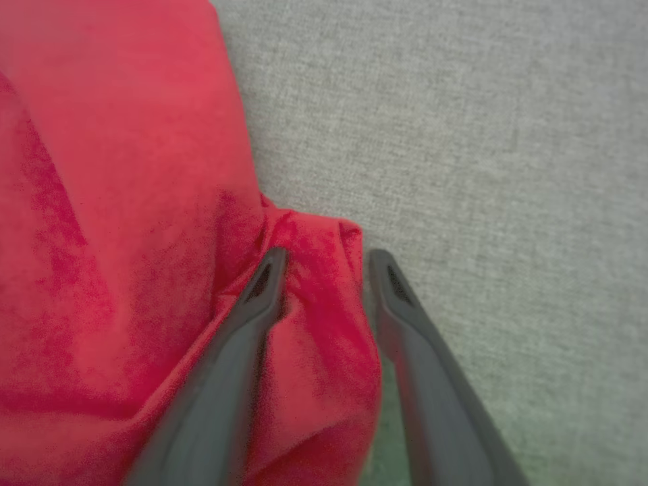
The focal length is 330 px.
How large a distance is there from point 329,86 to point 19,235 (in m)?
0.110

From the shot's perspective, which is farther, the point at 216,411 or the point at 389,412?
the point at 389,412

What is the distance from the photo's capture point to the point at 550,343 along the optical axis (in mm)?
87

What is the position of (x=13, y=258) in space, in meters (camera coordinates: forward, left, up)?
(0.098, 0.093, -0.005)

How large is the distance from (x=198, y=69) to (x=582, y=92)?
126 millimetres

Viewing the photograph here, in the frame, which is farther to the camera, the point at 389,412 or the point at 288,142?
the point at 288,142

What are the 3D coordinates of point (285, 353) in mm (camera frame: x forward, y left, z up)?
(84, 10, -28)

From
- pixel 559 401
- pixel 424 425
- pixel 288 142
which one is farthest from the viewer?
pixel 288 142

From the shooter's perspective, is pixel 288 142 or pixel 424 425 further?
pixel 288 142

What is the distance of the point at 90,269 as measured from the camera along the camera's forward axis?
0.325 ft

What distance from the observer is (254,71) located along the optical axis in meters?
0.118

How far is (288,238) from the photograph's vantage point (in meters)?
0.100

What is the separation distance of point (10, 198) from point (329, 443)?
12.3 cm

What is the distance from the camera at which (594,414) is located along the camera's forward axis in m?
0.082

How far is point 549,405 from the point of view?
0.084 metres

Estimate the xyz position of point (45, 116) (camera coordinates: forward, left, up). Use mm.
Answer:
(98, 84, 38)

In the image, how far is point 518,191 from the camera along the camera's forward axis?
0.321 ft

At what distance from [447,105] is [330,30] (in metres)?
0.052

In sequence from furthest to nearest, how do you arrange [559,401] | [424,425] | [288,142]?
[288,142] → [559,401] → [424,425]

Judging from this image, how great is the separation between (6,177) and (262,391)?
10.9 cm

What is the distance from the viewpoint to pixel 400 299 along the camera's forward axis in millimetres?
87

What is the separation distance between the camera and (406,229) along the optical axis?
3.87 inches

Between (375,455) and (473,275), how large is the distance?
56 millimetres
